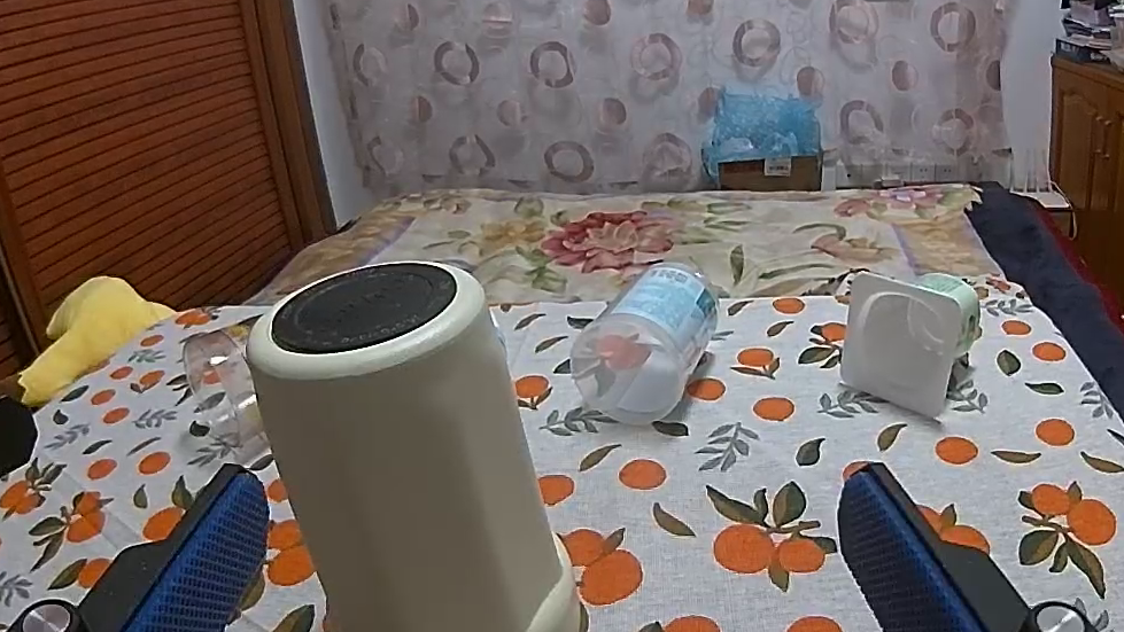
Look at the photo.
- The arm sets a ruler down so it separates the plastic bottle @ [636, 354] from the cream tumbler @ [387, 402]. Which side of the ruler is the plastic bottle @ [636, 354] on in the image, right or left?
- right
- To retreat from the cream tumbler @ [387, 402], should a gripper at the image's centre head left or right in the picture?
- right
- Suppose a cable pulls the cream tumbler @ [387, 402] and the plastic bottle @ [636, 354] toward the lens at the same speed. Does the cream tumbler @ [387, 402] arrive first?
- yes
